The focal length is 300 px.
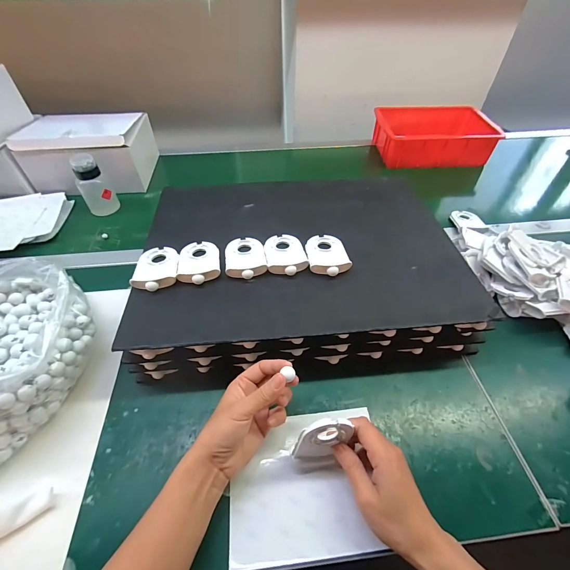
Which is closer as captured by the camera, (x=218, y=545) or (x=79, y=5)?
(x=218, y=545)

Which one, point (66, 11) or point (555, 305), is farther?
point (66, 11)

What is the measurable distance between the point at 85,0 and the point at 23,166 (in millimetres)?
951

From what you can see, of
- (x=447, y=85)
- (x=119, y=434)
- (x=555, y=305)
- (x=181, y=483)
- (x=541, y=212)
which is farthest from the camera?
(x=541, y=212)

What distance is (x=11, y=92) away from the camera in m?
0.616

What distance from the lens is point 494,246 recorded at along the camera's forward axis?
51.3cm

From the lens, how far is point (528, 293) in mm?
476

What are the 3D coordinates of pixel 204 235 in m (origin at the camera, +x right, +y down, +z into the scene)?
(-0.128, -0.079, 0.484)

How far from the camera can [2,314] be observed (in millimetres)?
390

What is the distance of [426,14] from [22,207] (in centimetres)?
127.2

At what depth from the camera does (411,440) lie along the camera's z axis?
368 millimetres

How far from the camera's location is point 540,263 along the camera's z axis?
49.2cm

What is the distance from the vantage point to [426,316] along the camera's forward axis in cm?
38.6

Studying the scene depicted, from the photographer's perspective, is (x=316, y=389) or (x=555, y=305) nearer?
(x=316, y=389)

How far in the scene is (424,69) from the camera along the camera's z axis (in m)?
1.083

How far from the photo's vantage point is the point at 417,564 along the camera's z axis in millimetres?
259

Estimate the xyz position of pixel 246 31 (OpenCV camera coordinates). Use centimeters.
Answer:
(-15.4, -100.8, 120.7)

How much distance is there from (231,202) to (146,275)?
0.720ft

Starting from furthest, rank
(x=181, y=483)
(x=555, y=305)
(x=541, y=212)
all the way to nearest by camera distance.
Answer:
(x=541, y=212), (x=555, y=305), (x=181, y=483)

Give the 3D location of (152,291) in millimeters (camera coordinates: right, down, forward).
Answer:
(-177, 9, 404)

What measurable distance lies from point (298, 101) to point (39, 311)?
1.058 metres

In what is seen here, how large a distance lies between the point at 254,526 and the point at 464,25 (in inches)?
55.70

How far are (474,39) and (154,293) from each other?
1.297 meters
